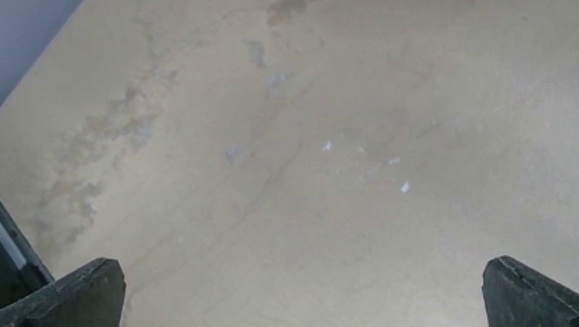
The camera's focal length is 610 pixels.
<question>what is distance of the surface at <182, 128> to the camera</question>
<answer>52.6 cm or so.</answer>
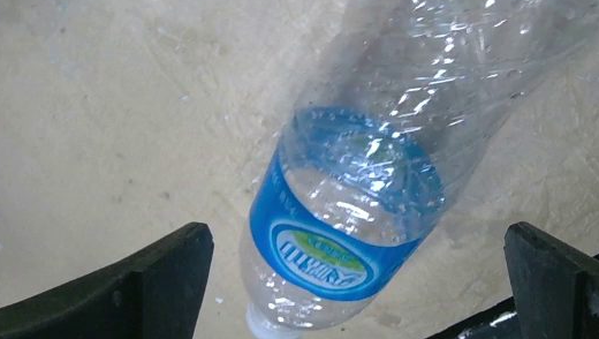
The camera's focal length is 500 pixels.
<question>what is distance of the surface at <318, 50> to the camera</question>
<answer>18.9 cm or so.</answer>
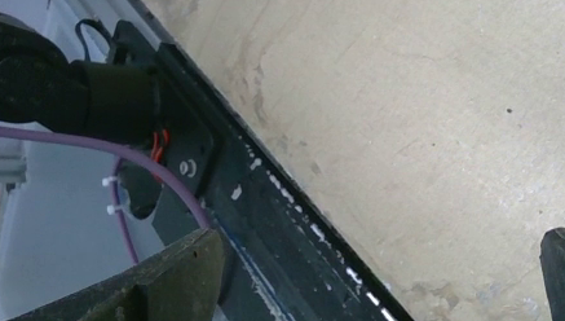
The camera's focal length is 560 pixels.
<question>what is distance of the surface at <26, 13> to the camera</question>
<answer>70.2 cm or so.</answer>
